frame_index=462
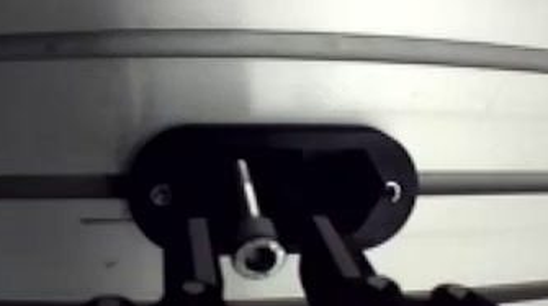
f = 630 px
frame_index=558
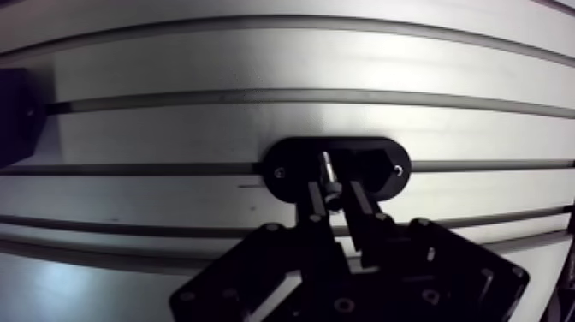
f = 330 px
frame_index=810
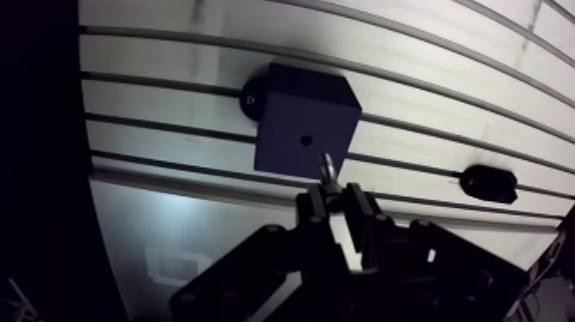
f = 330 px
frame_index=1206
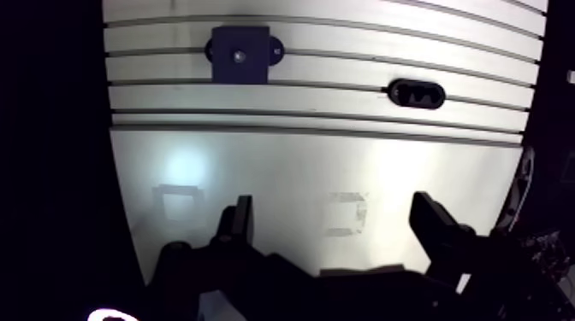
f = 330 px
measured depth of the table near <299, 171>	55.8 centimetres
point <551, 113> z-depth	144.4 centimetres
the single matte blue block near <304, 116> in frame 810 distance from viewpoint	25.2 centimetres
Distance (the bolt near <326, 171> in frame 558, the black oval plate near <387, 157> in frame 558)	5.3 centimetres
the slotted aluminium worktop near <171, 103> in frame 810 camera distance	31.9 centimetres
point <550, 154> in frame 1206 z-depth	157.1 centimetres
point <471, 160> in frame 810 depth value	36.4 centimetres
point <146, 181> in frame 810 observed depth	37.3 centimetres
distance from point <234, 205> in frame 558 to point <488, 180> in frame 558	20.9 centimetres
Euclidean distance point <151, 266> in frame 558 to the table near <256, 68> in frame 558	17.4 centimetres
